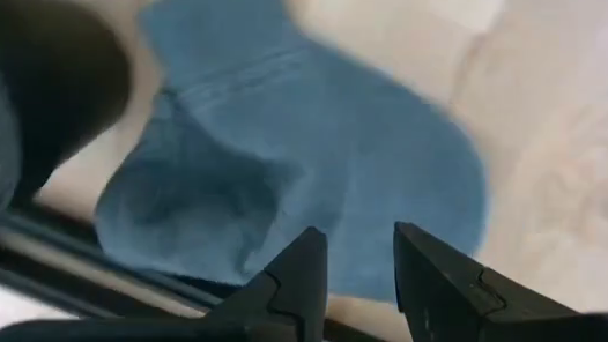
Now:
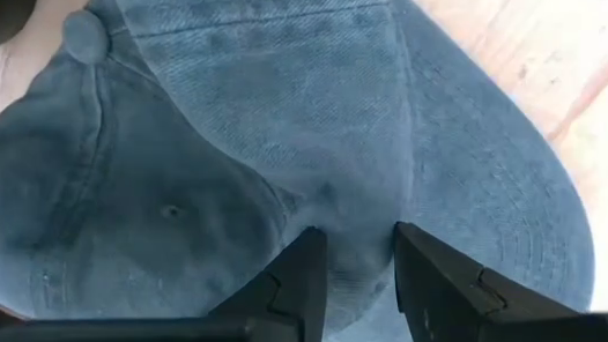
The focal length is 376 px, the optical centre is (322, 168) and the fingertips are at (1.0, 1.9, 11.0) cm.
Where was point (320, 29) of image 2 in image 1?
[272, 74]
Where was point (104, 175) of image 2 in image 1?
[182, 183]
